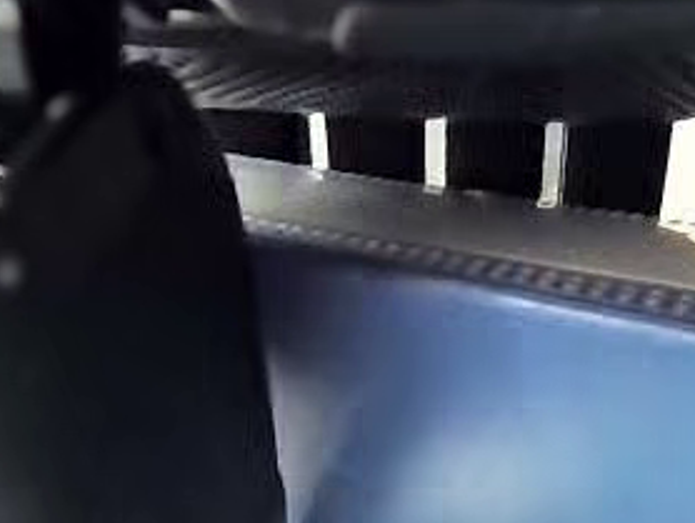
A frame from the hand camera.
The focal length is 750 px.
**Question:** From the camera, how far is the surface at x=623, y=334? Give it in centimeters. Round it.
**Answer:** 6

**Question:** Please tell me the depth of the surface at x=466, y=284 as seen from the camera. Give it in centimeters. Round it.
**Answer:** 6

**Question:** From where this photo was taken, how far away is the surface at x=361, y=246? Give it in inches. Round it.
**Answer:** 3

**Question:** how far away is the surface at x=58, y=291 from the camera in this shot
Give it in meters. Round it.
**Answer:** 0.05

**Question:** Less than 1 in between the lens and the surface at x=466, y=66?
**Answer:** no

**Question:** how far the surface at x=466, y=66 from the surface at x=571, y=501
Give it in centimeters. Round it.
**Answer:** 4

